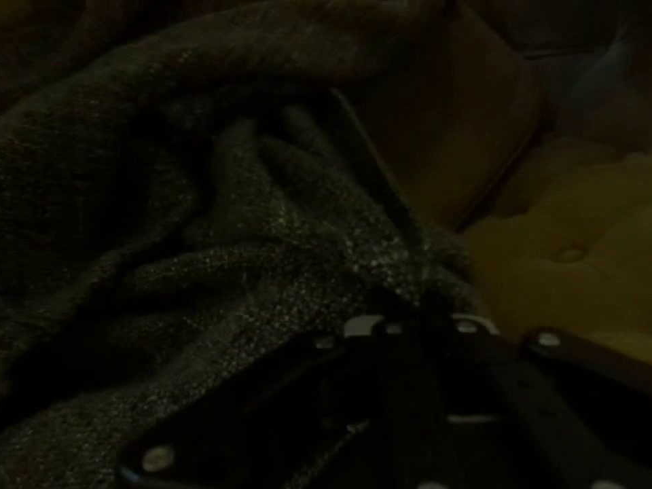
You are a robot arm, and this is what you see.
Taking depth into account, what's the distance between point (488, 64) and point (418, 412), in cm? about 58.7 cm
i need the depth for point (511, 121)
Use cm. about 58.0 cm
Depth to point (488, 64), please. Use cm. about 59.5 cm
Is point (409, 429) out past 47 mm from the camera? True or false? true
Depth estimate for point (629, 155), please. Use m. about 0.503 m
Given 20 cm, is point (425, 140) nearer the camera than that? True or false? false
